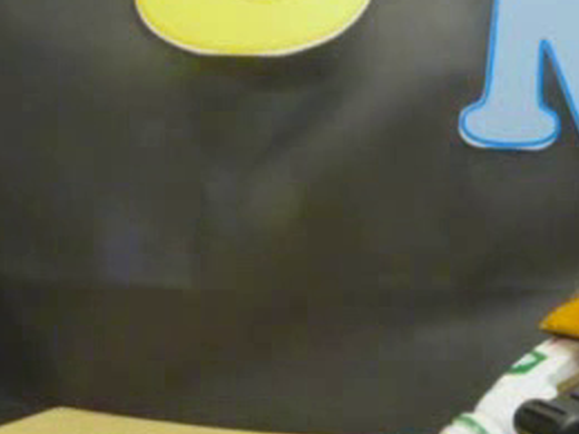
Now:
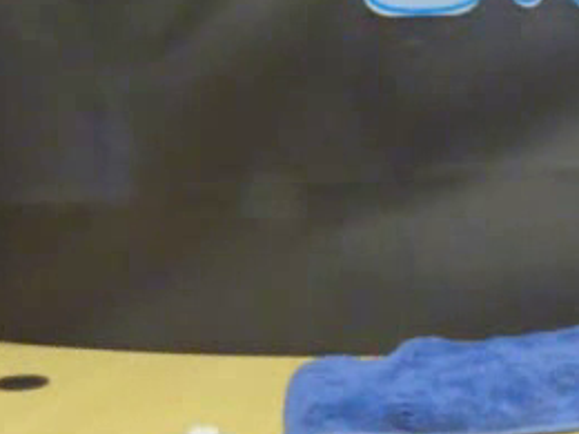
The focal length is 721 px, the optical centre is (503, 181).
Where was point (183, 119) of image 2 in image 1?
[283, 219]
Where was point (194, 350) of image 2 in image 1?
[271, 427]
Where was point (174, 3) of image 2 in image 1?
[284, 110]
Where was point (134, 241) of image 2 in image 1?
[224, 325]
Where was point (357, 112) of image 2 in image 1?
[444, 227]
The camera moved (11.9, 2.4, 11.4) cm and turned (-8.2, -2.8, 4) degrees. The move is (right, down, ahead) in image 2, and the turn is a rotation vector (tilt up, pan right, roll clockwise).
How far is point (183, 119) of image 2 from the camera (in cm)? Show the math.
Match in image 1: (283, 219)
Lens distortion: too large to triangulate
Depth by eye ≈ 69.1 cm
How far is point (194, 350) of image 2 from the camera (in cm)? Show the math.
Match in image 1: (271, 427)
Lens distortion: too large to triangulate
Depth by eye ≈ 70.7 cm
